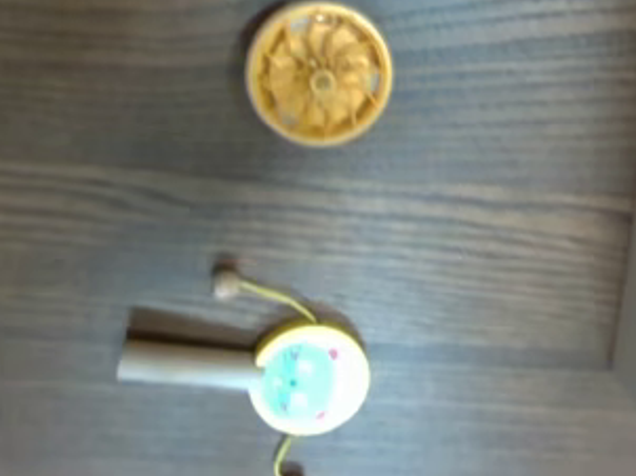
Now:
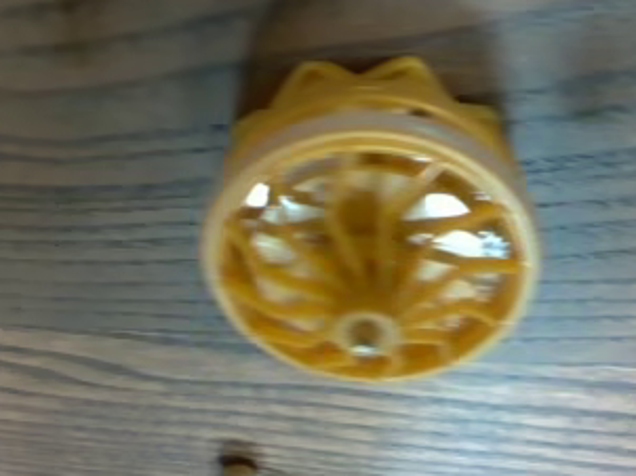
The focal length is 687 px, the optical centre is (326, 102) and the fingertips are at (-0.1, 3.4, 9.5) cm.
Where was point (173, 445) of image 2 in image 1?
[186, 260]
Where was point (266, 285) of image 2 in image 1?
[277, 80]
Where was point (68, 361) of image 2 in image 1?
[134, 191]
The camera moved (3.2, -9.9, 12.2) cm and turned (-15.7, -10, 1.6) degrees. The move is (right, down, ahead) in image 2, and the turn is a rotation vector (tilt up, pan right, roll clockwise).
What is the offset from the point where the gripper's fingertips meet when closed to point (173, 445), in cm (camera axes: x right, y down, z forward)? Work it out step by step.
Match in image 1: (186, 260)
Lens distortion: small
With the camera's turn undone = (186, 260) rotated by (15.7, 10, -1.6) degrees = (312, 69)
Disparity in y = 69 - 445 = -376 px
Pixels from centre = 69 - 102 = -33 px
Depth = (focal length · move down - pixels from centre · move ahead) / disparity = (687 · (-9.9) - (-33) · 12.2) / (-376) = (-6801.3 - (-402.6)) / (-376) = -6398.7 / (-376) = 17.0 cm
Right of the camera = (x - centre x) · depth / focal length = (173 - 326) · 17.0 / 687 = -3.8 cm
Down from the camera = (y - centre y) · depth / focal length = (445 - 102) · 17.0 / 687 = 8.5 cm
From the fingertips = (right, down, depth) - fingertips = (-3.8, 8.5, 17.0) - (-0.1, 3.4, 9.5) = (-3.7, 5.1, 7.5) cm
Between the fingers? no
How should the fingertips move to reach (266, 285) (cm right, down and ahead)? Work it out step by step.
Match in image 1: (277, 80)
Lens distortion: small
With the camera's turn undone = (277, 80) rotated by (15.7, 10, -1.6) degrees = (395, -116)
Disparity in y = -116 - 285 = -401 px
Pixels from centre = -116 - 102 = -218 px
Depth = (focal length · move down - pixels from centre · move ahead) / disparity = (687 · (-9.9) - (-218) · 12.2) / (-401) = (-6801.3 - (-2659.6)) / (-401) = -4141.7 / (-401) = 10.3 cm
Right of the camera = (x - centre x) · depth / focal length = (266 - 326) · 10.3 / 687 = -0.9 cm
Down from the camera = (y - centre y) · depth / focal length = (285 - 102) · 10.3 / 687 = 2.7 cm
From the fingertips = (right, down, depth) - fingertips = (-0.9, 2.7, 10.3) - (-0.1, 3.4, 9.5) = (-0.8, -0.7, 0.8) cm
Between the fingers? maybe
